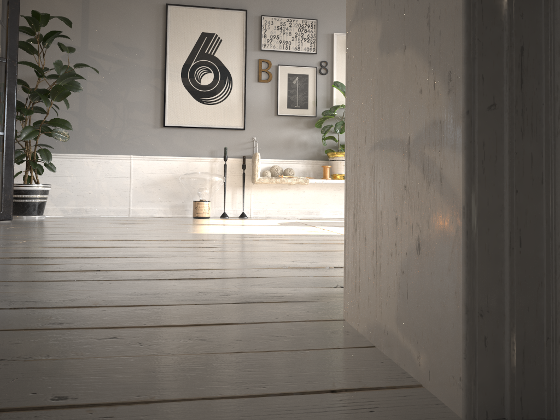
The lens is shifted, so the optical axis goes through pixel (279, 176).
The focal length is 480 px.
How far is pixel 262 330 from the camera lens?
83 cm

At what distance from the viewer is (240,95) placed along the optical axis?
4.92m

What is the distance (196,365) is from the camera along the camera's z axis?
0.65 meters

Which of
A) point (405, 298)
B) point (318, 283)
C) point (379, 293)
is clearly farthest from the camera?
point (318, 283)

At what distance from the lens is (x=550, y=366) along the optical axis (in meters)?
0.51

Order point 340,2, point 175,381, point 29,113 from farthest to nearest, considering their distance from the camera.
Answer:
point 340,2 > point 29,113 > point 175,381

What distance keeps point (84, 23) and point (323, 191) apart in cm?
289

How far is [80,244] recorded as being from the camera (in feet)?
6.91

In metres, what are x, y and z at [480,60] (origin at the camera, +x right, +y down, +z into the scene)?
(0.21, -0.12, 0.52)

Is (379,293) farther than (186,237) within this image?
No

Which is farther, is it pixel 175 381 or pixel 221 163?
pixel 221 163

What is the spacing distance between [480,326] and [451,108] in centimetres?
24

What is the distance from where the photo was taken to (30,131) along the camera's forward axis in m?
3.88

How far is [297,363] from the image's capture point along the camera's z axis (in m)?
0.67

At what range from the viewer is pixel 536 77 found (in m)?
0.52

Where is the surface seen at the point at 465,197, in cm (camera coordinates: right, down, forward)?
(20, 2, 51)

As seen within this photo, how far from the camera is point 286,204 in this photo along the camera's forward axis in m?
4.98

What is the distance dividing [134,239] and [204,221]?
1.63 m

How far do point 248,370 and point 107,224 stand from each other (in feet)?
10.2

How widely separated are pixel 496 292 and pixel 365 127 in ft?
1.24

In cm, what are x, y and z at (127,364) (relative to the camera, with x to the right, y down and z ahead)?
(-21, 25, 65)

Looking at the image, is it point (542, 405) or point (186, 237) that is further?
point (186, 237)

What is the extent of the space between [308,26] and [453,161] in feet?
15.7
